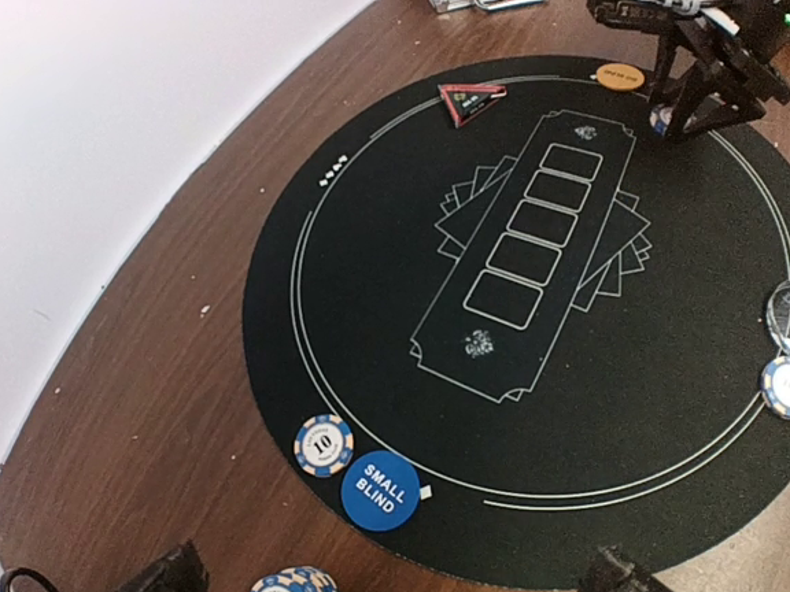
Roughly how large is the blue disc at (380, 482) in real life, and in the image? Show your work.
Real size ≈ 4.8 cm
Opposite edges: (380, 451), (380, 531)
Apparent size = 531 - 451 = 80 px
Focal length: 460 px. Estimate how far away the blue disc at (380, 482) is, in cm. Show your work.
Depth = focal length * real size / apparent size = 460 * 4.8 / 80 = 27.6 cm
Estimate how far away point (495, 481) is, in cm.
25.0
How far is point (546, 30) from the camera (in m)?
0.439
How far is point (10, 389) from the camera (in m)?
0.413
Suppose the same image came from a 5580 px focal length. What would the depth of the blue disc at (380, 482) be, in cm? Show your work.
Depth = focal length * real size / apparent size = 5580 * 4.8 / 80 = 334.8 cm
